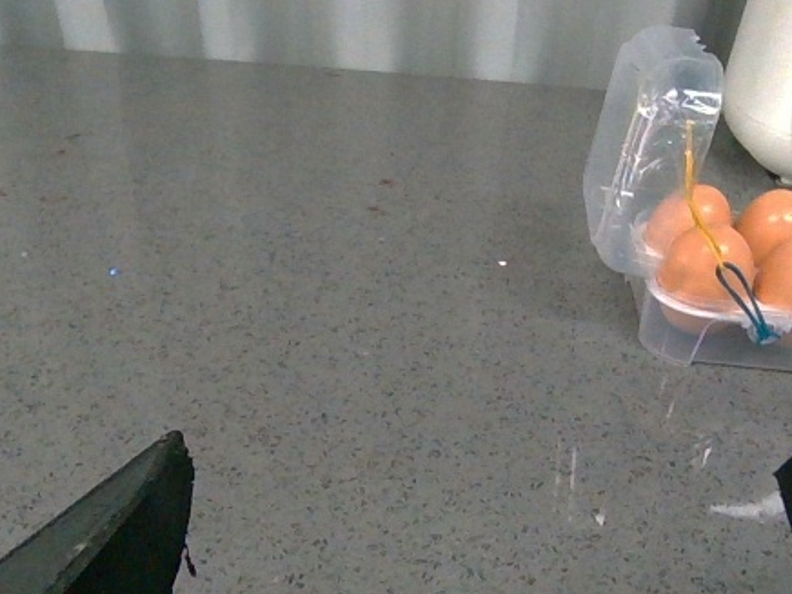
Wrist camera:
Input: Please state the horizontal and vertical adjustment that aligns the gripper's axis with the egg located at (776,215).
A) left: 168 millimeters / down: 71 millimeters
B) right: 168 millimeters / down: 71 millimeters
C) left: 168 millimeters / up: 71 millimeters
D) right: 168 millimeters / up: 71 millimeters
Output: B
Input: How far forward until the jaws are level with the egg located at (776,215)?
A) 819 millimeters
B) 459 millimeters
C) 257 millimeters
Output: C
